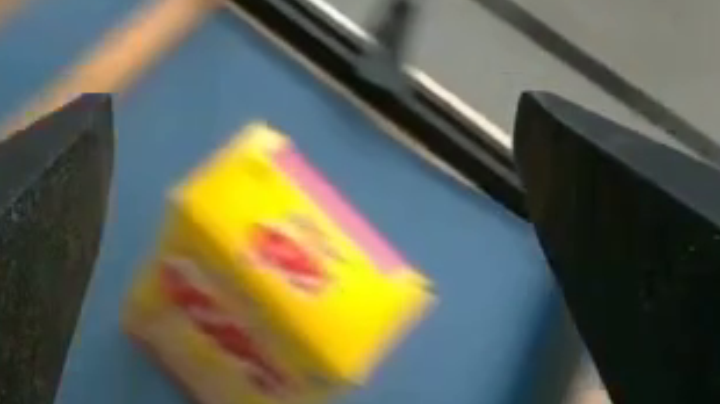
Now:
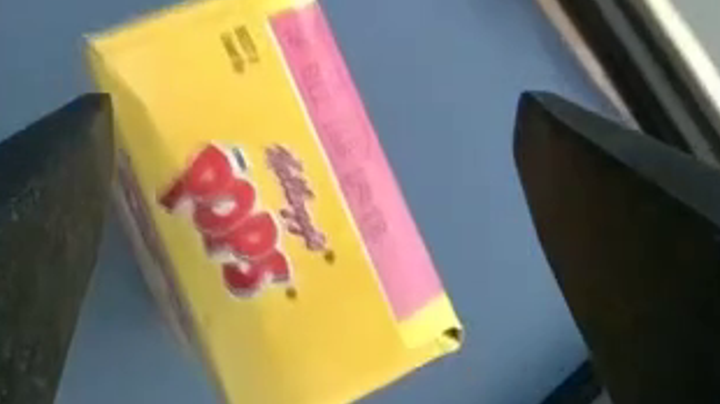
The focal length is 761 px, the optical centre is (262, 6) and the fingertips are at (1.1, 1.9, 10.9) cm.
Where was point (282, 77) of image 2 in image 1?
[284, 180]
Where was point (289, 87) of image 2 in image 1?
[289, 184]
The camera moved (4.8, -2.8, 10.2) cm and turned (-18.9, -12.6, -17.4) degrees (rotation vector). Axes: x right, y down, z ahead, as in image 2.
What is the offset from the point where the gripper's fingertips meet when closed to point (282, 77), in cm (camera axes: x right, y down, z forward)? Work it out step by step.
In image 1: (284, 180)
Lens distortion: small
With the camera's turn undone = (284, 180) rotated by (18.9, 12.6, 17.4) degrees = (436, -46)
Shift in x = 436 - 282 = 154 px
Pixels from centre = 436 - 262 = 174 px
Depth = (focal length · move right - pixels from centre · move ahead) / shift = (761 · 4.8 - 174 · 10.2) / 154 = (3652.8 - 1774.8) / 154 = 1878 / 154 = 12.2 cm
Right of the camera = (x - centre x) · depth / focal length = (282 - 262) · 12.2 / 761 = 0.3 cm
Down from the camera = (y - centre y) · depth / focal length = (77 - 6) · 12.2 / 761 = 1.1 cm
From the fingertips = (right, down, depth) - fingertips = (0.3, 1.1, 12.2) - (1.1, 1.9, 10.9) = (-0.8, -0.8, 1.3) cm
Between the fingers? maybe
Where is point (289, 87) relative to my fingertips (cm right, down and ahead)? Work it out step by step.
In image 1: (289, 184)
Lens distortion: small
With the camera's turn undone = (289, 184) rotated by (18.9, 12.6, 17.4) degrees = (440, -41)
Shift in x = 440 - 289 = 151 px
Pixels from centre = 440 - 262 = 178 px
Depth = (focal length · move right - pixels from centre · move ahead) / shift = (761 · 4.8 - 178 · 10.2) / 151 = (3652.8 - 1815.6) / 151 = 1837.2 / 151 = 12.2 cm
Right of the camera = (x - centre x) · depth / focal length = (289 - 262) · 12.2 / 761 = 0.4 cm
Down from the camera = (y - centre y) · depth / focal length = (87 - 6) · 12.2 / 761 = 1.3 cm
From the fingertips = (right, down, depth) - fingertips = (0.4, 1.3, 12.2) - (1.1, 1.9, 10.9) = (-0.7, -0.6, 1.3) cm
Between the fingers? maybe
